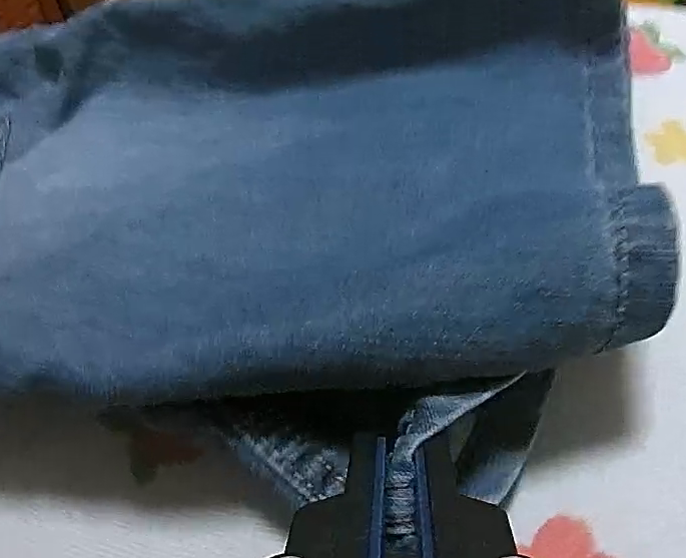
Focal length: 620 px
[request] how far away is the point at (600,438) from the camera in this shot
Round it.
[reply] 13 centimeters
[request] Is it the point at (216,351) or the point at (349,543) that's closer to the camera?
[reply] The point at (349,543)
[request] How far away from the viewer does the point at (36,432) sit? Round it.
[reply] 18 centimeters
